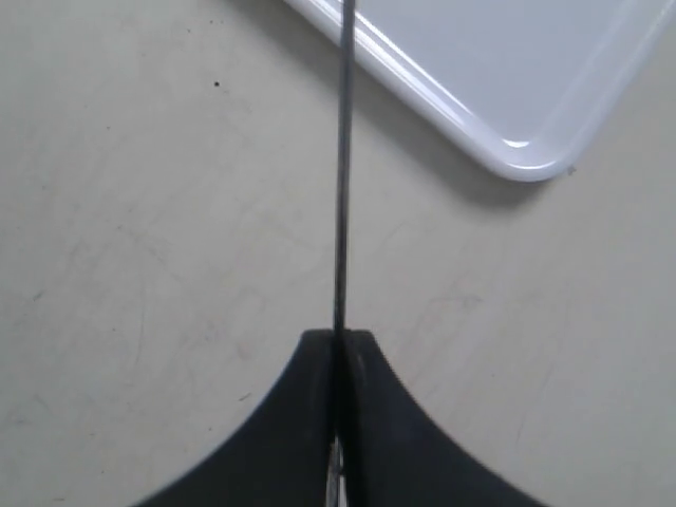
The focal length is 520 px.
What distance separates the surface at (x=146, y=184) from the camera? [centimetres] 19.5 cm
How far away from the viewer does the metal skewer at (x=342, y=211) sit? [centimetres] 21.0 cm
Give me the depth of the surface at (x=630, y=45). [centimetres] 23.7 cm
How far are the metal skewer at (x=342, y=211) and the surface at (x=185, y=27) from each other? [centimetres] 9.3 cm
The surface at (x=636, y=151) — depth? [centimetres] 23.8 cm
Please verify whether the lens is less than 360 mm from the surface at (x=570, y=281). Yes
